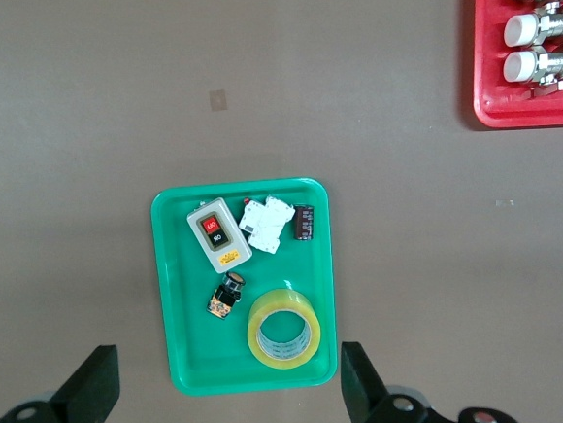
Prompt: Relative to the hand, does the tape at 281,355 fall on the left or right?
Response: right

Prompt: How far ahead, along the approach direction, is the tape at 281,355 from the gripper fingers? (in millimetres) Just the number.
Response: 398

